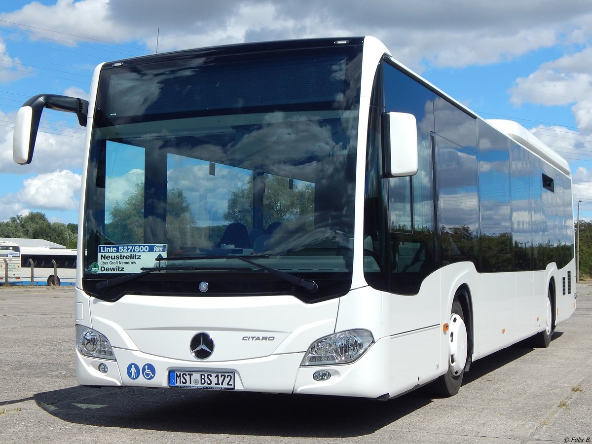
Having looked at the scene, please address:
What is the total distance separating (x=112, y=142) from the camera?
7066 millimetres

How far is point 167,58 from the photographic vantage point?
7039 millimetres

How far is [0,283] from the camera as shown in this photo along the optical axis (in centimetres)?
5438

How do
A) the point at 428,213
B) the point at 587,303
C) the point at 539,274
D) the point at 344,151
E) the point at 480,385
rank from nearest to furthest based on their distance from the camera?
the point at 344,151 < the point at 428,213 < the point at 480,385 < the point at 539,274 < the point at 587,303

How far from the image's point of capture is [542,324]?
12891 mm

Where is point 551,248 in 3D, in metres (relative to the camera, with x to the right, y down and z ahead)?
(4.41, 0.46, 13.70)

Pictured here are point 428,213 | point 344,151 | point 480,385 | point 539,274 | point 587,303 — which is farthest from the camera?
point 587,303

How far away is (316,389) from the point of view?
236 inches

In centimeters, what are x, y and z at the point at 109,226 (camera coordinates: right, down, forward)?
(-162, 4, 688)

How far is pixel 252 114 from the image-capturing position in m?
6.55

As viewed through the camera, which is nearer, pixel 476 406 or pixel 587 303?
pixel 476 406

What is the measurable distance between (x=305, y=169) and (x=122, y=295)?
1.90 m

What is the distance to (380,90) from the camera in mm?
6488

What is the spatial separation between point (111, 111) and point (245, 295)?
222 cm

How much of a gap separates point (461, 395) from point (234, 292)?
135 inches

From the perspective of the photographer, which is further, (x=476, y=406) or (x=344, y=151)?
(x=476, y=406)

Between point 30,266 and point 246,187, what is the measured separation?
5092 cm

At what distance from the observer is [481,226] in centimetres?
951

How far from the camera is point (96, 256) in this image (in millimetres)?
6859

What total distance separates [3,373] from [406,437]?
5.97 m

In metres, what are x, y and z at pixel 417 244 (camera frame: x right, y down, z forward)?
(1.09, 0.20, 7.12)

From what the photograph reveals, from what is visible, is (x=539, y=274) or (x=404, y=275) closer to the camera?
(x=404, y=275)

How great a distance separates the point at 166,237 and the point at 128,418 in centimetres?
180
